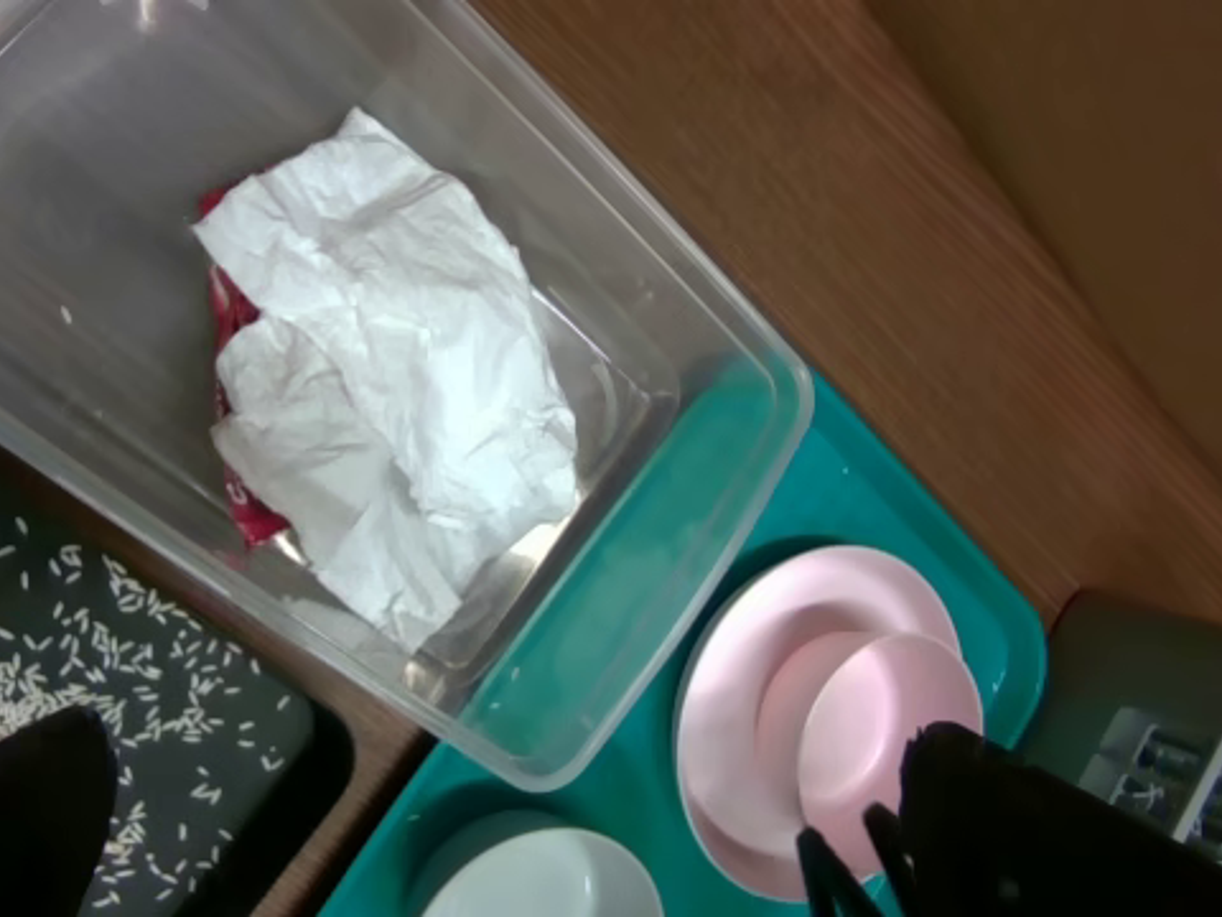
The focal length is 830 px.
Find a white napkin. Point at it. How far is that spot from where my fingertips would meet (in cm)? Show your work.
Where the fingertips would meet: at (505, 754), depth: about 9.5 cm
White napkin: at (398, 431), depth: about 30.6 cm
Forward = object depth - fingertip depth = 30.6 - 9.5 = 21.1 cm
Right of the fingertips: about -4.1 cm
Down from the fingertips: about -4.5 cm
Straight-line distance = sqrt(forward^2 + right^2 + down^2) = sqrt(21.1^2 + (-4.1)^2 + (-4.5)^2) = 22.0 cm
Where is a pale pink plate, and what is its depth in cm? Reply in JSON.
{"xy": [841, 589], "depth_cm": 43.7}
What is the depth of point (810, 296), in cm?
43.7
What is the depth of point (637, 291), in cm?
36.4
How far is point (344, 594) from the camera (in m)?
0.327
